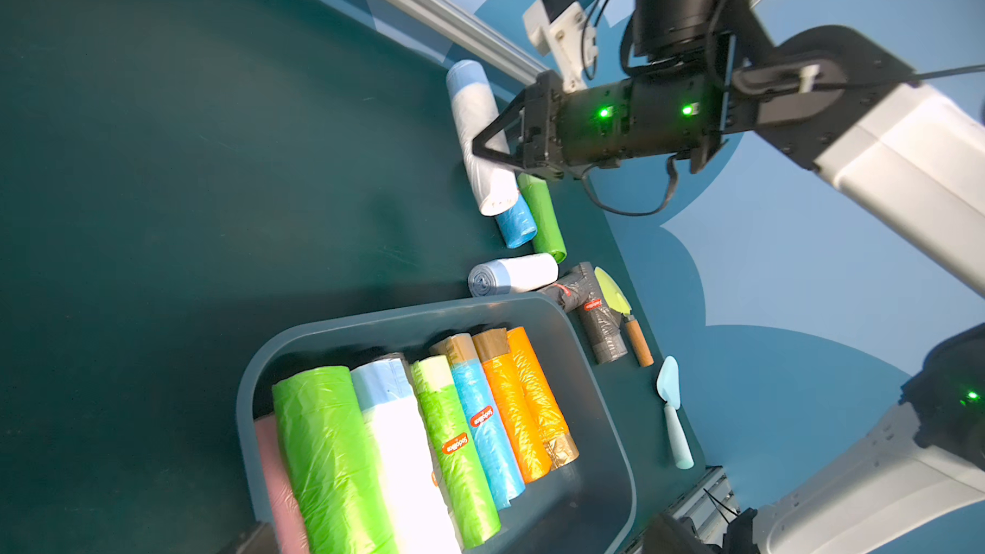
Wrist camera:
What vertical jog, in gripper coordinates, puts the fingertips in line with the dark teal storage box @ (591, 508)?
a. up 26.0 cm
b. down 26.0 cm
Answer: b
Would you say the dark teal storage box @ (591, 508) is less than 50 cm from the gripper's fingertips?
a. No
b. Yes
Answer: b
